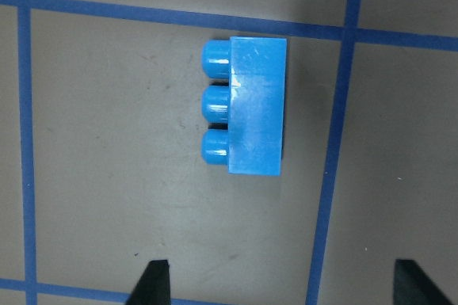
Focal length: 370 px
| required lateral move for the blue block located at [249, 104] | Left |
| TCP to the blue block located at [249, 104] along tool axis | 10.0 cm |
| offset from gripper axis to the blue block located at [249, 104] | 1.8 cm to the left, then 6.6 cm up |
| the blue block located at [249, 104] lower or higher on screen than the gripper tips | Higher |
